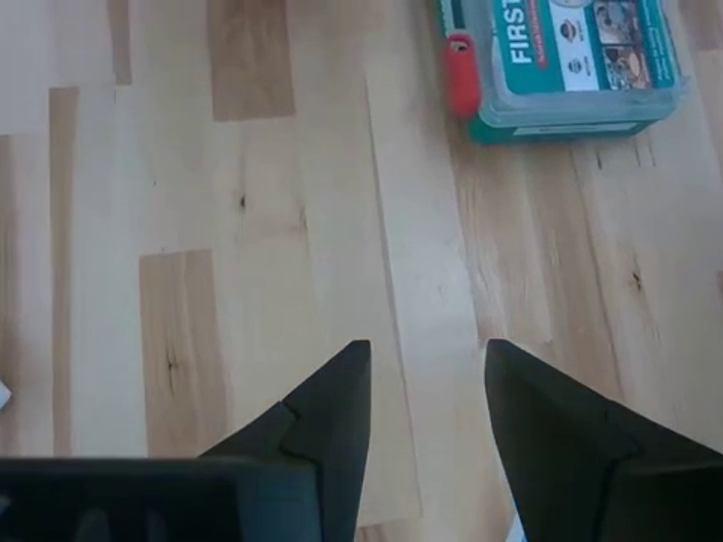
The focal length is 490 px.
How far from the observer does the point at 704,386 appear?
0.890ft

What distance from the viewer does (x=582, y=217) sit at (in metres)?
0.285

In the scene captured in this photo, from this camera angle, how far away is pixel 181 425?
0.247 m

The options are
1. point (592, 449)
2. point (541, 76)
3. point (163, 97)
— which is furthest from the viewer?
point (163, 97)

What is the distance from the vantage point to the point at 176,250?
264mm

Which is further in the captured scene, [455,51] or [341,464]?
[455,51]

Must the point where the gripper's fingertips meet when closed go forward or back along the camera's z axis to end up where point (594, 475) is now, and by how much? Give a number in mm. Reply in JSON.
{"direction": "back", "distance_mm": 49}

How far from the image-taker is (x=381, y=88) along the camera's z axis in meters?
0.291

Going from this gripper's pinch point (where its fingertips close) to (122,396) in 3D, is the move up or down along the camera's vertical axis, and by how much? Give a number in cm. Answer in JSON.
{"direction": "down", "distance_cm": 4.4}

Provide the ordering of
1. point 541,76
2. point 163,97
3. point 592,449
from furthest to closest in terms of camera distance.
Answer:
1. point 163,97
2. point 541,76
3. point 592,449

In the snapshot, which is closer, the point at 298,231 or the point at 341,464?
the point at 341,464

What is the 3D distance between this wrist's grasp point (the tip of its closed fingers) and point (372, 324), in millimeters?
156

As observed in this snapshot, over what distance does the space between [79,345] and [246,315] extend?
8.4cm

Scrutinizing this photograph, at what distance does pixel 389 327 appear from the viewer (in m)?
0.264

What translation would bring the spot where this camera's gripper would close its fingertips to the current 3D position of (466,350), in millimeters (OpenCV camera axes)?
(42, 24, 157)

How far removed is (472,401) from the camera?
10.24 inches

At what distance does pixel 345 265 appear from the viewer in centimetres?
26.9

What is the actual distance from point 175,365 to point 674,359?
27.6cm

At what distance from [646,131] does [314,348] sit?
24.5 centimetres

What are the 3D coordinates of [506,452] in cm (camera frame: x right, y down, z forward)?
(2.7, 3.4, 9.0)

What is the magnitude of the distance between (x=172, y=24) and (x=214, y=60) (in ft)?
0.110

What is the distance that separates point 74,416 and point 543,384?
9.59 inches

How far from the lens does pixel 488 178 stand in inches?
11.23

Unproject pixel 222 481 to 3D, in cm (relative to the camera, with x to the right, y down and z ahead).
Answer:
(-1.0, 1.5, 3.5)

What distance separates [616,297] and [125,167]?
0.938ft

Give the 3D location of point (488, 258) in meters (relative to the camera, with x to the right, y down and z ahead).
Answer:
(0.073, -0.007, 0.276)

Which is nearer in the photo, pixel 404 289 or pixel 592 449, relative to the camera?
pixel 592 449
